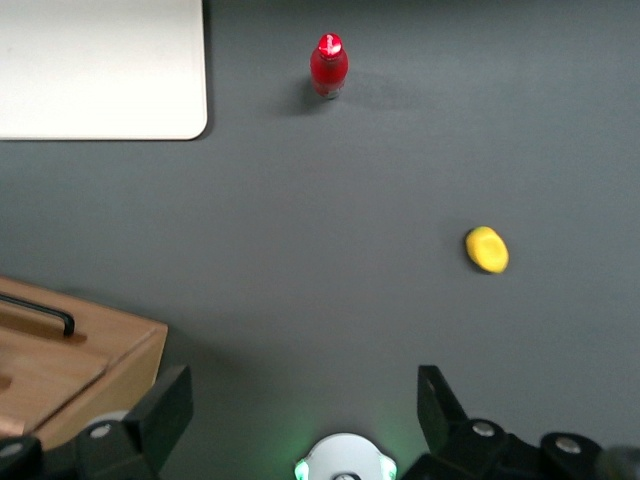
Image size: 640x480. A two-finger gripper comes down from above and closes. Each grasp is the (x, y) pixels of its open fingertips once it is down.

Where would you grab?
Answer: [[463, 260], [503, 238]]

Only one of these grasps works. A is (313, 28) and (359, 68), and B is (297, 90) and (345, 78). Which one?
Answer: A

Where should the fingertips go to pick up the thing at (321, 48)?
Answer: [[306, 62], [354, 50]]

